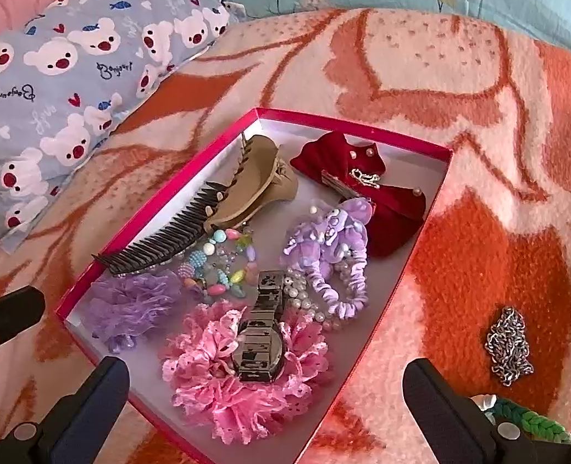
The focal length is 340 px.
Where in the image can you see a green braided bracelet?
[526,419]

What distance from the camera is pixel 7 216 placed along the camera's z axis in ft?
1.099

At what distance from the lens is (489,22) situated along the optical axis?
0.337 metres

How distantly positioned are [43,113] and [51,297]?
0.807ft

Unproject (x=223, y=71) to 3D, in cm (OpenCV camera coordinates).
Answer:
(-9.0, -24.6, 47.0)

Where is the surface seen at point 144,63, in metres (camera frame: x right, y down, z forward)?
(-0.205, -0.259, 0.434)

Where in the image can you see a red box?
(411, 248)

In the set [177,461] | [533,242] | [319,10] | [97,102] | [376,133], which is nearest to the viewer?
[177,461]

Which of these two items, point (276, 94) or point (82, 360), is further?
point (276, 94)

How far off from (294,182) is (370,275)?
0.111m

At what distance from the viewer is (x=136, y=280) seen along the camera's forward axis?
226 mm

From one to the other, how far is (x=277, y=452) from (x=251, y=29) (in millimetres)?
586

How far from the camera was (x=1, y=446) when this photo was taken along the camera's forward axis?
45 millimetres

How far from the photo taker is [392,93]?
1.177 feet

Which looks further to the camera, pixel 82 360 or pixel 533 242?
pixel 533 242

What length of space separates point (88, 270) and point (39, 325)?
7.6cm

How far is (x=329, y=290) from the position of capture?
0.641 feet

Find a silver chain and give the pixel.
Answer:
[508, 345]

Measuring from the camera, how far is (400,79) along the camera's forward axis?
369 millimetres

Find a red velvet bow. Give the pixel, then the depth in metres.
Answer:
(366,183), 0.263 metres

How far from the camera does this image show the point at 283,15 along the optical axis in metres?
0.500

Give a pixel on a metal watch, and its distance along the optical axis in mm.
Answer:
(262,336), 181 mm
